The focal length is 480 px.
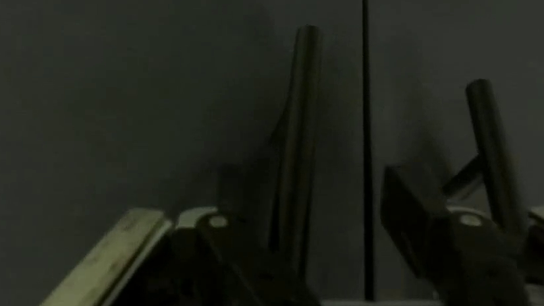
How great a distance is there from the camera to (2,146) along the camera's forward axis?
0.184m

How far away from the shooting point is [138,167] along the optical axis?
0.648 feet

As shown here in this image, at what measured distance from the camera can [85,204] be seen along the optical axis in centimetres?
18.1

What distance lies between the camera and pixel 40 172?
183 mm

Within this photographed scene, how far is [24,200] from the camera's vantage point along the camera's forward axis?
17.5cm

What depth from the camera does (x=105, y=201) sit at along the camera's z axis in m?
0.185

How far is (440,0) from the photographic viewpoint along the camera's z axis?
0.336 meters

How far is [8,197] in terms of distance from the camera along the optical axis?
0.174m

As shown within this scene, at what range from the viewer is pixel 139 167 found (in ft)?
0.648

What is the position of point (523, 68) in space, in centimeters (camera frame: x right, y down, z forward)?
(15.9, -5.4, 31.9)
